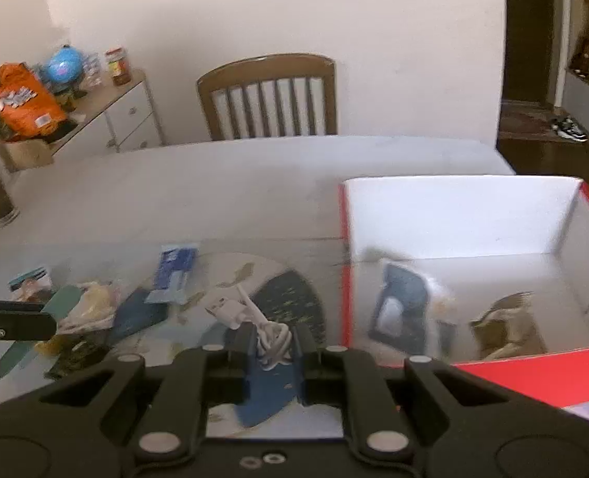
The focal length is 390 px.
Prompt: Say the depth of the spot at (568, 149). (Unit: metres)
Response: 2.098 m.

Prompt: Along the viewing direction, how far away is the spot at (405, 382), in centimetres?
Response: 8.3 cm.

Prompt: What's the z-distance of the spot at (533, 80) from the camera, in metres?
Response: 2.487 m.

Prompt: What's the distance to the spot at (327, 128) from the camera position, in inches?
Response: 51.2 in.

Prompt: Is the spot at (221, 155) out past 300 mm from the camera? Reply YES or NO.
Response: YES.

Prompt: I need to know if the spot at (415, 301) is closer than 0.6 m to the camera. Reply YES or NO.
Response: YES.

